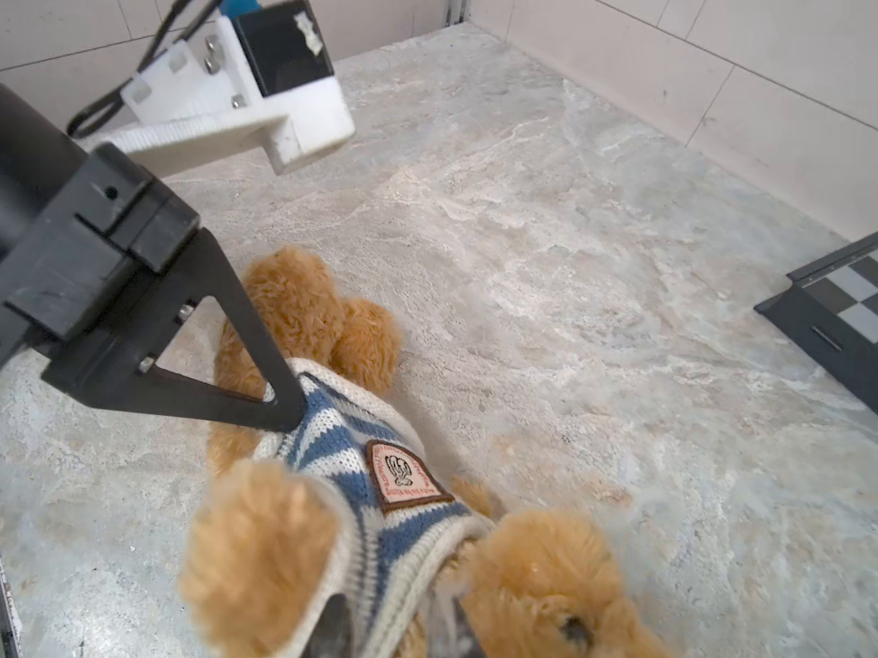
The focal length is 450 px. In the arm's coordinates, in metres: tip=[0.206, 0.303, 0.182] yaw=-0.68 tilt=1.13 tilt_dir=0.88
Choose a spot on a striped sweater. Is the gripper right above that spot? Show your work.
Striped sweater: pixel (340, 443)
Going straight down, the gripper lands at: (373, 652)
Offset right in the image ≈ -0.012 m
Offset up in the image ≈ 0.065 m
Image right, in the arm's axes = (cos(yaw), sin(yaw)) = (cos(-0.68), sin(-0.68)) = (0.778, -0.629)
Image up, in the arm's axes = (-sin(yaw), cos(yaw)) = (0.629, 0.778)
Move = offset right × image right + offset up × image up = -0.012 × (0.778, -0.629) + 0.065 × (0.629, 0.778) = (0.032, 0.058) m
New position = tip + move = (0.206, 0.303) + (0.032, 0.058) = (0.238, 0.361) m
Distance to move = √(0.032² + 0.058²) = 0.066 m
Lined up (within 0.02 m)? 0.066 ≥ 0.02, so no
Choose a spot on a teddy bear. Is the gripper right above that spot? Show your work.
Teddy bear: pixel (550, 567)
Going straight down, the gripper lands at: (373, 652)
Offset right in the image ≈ 0.055 m
Offset up in the image ≈ 0.020 m
Image right, in the arm's axes = (cos(yaw), sin(yaw)) = (cos(-0.68), sin(-0.68)) = (0.778, -0.629)
Image up, in the arm's axes = (-sin(yaw), cos(yaw)) = (0.629, 0.778)
Move = offset right × image right + offset up × image up = 0.055 × (0.778, -0.629) + 0.020 × (0.629, 0.778) = (0.055, -0.019) m
New position = tip + move = (0.206, 0.303) + (0.055, -0.019) = (0.261, 0.284) m
Distance to move = √(0.055² + (-0.019)²) = 0.058 m
Lined up (within 0.02 m)? 0.058 ≥ 0.02, so no
